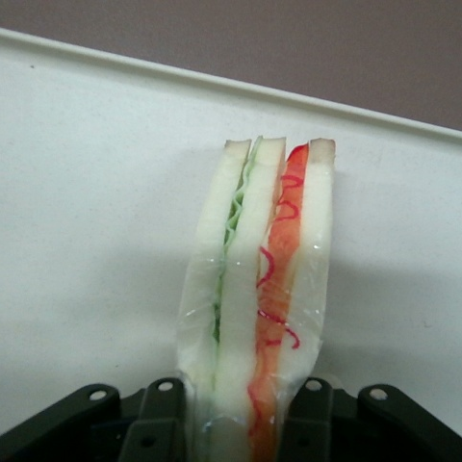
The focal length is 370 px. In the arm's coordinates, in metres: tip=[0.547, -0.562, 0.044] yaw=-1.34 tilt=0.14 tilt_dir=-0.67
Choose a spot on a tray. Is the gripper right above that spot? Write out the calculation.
Tray: at (456, 291)
Going straight down, the gripper lands at: (251, 355)
Gap right in the image ≈ 0.120 m
Gap up in the image ≈ 0.016 m
Image right, in the arm's axes = (cos(yaw), sin(yaw)) = (cos(-1.34), sin(-1.34)) = (0.229, -0.973)
Image up, in the arm's axes = (-sin(yaw), cos(yaw)) = (0.973, 0.229)
Move = gap right · image right + gap up · image up = 0.120 · (0.229, -0.973) + 0.016 · (0.973, 0.229) = (0.043, -0.113) m
New position = tip + move = (0.547, -0.562) + (0.043, -0.113) = (0.590, -0.675) m
Distance to move = √(0.043² + (-0.113)²) = 0.121 m
Lined up (within 0.02 m)? 0.121 ≥ 0.02, so no
